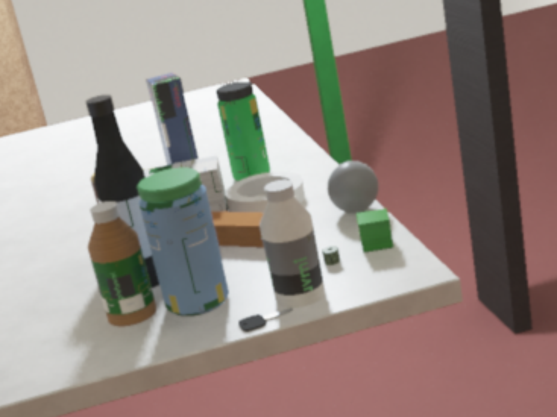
camera range to the ball at <352, 187>: 1.23 meters
the cube at <375, 231> camera distance: 1.14 meters
nearer of the box at <172, 119> and the jar at <182, 241>: The jar
the surface at <182, 150> distance to camera: 1.37 meters
measured depth of the surface at <223, 122>: 1.43 meters
measured depth of the surface at <236, 220>: 1.25 meters
line length the ball at <352, 187> to the box at <172, 119>: 0.28 meters
the surface at <196, 263> camera distance: 1.06 meters
